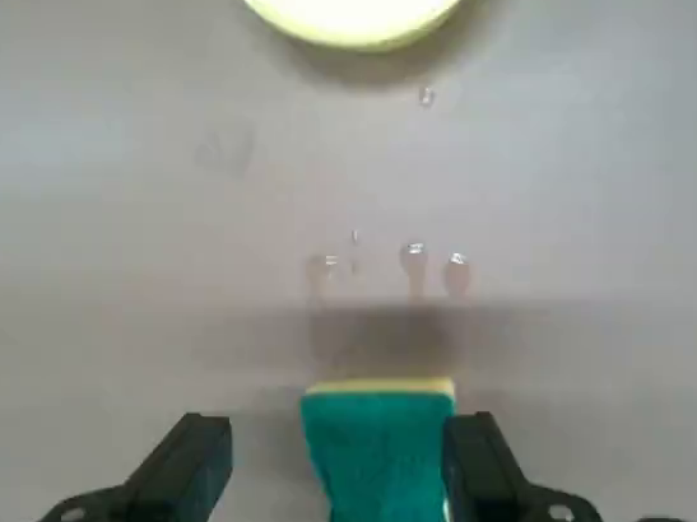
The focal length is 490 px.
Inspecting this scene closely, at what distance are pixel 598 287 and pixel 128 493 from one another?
0.192m

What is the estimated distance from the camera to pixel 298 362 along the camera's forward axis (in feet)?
0.788

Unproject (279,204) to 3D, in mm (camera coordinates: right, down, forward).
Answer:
(-32, -27, 236)

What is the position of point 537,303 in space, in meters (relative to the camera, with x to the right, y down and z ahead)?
(0.084, 0.019, 0.215)

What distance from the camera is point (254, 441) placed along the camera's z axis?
0.248 meters

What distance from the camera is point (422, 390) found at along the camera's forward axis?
19.6cm

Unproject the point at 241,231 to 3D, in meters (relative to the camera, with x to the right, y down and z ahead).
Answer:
(-0.051, -0.014, 0.241)

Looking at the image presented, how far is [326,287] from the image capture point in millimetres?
235

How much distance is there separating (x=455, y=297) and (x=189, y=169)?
5.59 inches

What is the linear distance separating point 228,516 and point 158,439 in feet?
0.177

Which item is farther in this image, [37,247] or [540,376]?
[37,247]

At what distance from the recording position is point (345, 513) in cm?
19.7

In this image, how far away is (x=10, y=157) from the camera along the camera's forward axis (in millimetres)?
264

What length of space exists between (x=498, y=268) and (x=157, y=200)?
0.168 meters

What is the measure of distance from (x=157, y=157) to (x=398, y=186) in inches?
4.73

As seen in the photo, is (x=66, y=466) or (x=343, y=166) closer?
(x=343, y=166)

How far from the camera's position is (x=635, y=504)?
0.697 ft

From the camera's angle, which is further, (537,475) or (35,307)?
(35,307)

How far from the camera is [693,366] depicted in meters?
0.204

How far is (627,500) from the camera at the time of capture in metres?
0.213

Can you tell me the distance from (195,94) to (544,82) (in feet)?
0.528
